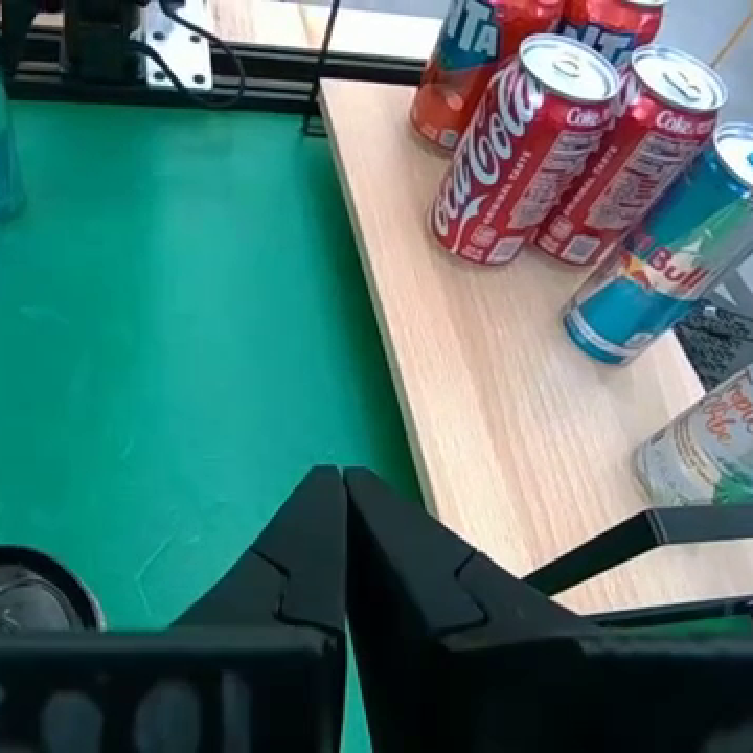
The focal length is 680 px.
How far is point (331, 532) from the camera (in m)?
0.080
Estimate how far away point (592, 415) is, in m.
0.390
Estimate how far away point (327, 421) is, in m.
0.412
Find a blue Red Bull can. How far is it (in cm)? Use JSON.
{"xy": [751, 180], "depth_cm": 30.6}
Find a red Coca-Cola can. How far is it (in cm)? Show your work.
Position in the image: (536, 128)
Edge pixels: (473, 119), (569, 183)
Span in the image = √((569 - 473)² + (183 - 119)²) = 115 px
Physical span ≈ 6.4 cm
Depth = focal length × physical span / span in the image = 680 × 6.4 / 115 = 37.8 cm
